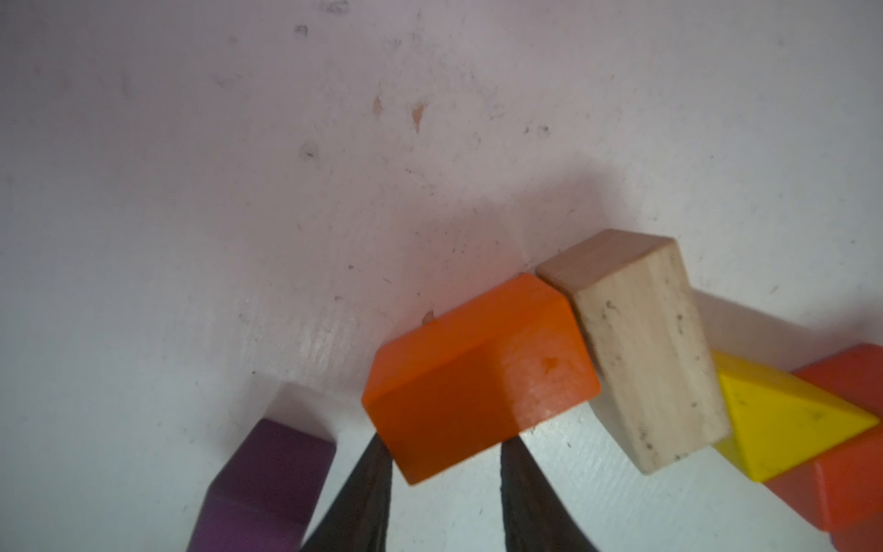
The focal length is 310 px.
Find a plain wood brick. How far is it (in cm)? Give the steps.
Pixel: (645, 354)
Endpoints: (596, 365), (700, 321)
Size in the image = sqrt((700 - 596)^2 + (365 - 321)^2) = 113 px
Real size: about 2.9 cm
Depth = focal length * real size / size in the image = 310 * 2.9 / 113 = 8.0 cm
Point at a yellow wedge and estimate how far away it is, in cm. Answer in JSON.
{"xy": [783, 425], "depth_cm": 8.9}
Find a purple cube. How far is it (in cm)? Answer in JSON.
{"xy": [272, 473], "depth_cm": 9.5}
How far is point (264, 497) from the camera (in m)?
0.088
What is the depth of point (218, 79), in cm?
8.9
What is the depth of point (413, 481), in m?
0.086
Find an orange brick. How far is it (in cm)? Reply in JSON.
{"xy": [477, 372], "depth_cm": 8.1}
